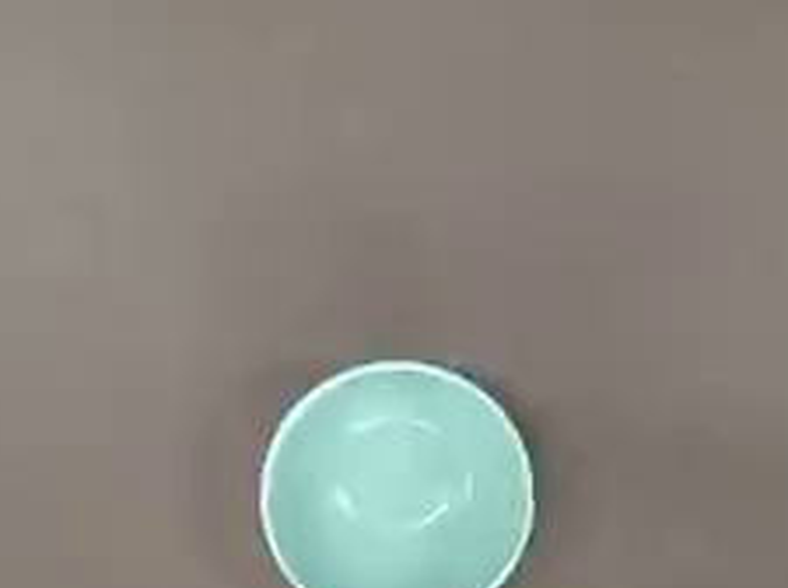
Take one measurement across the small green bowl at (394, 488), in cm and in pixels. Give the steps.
Real size ≈ 12.4 cm
Opposite edges: (260, 497), (534, 497)
Apparent size = 534 - 260 = 274 px
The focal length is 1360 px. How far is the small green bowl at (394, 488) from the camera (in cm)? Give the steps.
Depth = focal length × real size / apparent size = 1360 × 12.4 / 274 = 61.5 cm
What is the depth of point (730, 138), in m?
0.625
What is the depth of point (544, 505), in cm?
65.1
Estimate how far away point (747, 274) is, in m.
0.633
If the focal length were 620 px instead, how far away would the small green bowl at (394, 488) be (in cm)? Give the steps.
Depth = focal length × real size / apparent size = 620 × 12.4 / 274 = 28.1 cm
